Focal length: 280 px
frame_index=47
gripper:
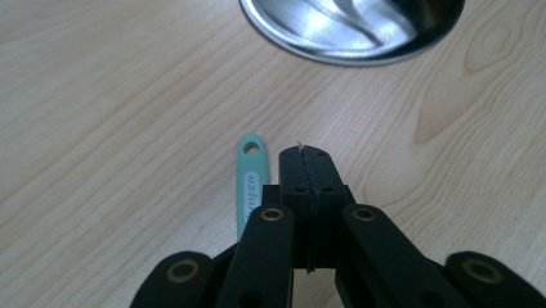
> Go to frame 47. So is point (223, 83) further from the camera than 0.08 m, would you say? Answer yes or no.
yes
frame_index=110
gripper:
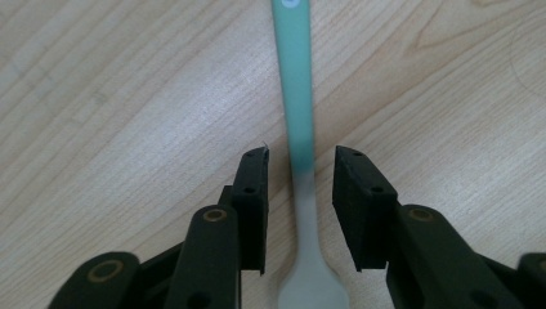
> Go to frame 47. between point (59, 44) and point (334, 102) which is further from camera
point (59, 44)
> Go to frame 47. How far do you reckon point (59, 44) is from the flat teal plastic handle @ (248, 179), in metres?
~0.155 m
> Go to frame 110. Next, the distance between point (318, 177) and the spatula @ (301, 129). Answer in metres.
~0.023 m
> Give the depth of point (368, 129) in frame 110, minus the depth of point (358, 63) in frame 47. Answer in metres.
-0.039 m
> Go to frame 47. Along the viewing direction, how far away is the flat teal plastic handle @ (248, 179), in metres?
~0.129 m
